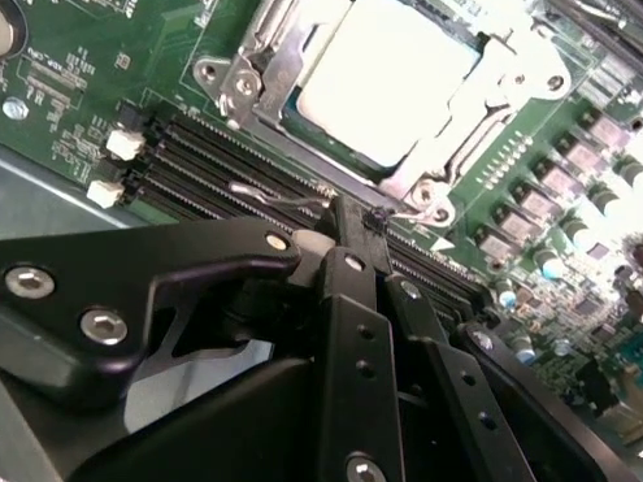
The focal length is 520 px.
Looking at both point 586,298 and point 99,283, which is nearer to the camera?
point 99,283

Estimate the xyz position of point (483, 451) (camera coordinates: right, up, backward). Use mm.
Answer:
(24, -31, -75)

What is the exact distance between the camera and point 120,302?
0.074 m

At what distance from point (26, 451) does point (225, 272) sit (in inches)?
1.72

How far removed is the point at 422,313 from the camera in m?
0.117

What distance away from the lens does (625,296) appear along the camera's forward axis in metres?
0.203

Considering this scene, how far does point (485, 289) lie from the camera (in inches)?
7.98

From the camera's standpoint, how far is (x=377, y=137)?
0.166 m

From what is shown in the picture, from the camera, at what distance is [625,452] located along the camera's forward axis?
0.661 feet

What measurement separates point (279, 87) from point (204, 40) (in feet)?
0.092

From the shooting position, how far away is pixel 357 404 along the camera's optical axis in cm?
7.4

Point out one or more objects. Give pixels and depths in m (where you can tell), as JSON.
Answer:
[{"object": "green motherboard", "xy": [68, 105], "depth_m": 0.174}, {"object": "cpu cover", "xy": [290, 27], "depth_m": 0.152}, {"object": "thin wire lever", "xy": [247, 191]}]

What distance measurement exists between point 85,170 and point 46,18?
2.02 inches

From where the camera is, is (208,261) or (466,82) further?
(466,82)

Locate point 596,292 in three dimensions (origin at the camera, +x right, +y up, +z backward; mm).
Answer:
(109, -21, -203)

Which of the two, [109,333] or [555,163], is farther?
[555,163]

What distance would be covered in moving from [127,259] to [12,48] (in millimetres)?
119

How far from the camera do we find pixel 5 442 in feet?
0.218
